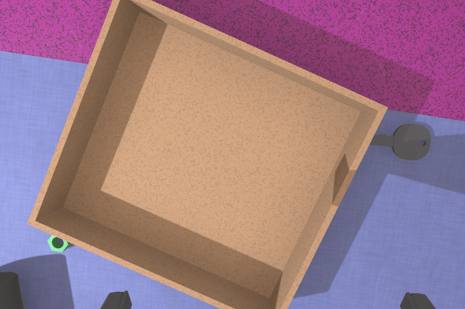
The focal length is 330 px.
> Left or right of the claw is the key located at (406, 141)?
right
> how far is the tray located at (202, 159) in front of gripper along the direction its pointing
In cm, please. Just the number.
10.7
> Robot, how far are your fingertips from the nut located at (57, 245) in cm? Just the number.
17.3
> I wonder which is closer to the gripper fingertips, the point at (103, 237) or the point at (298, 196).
point at (298, 196)
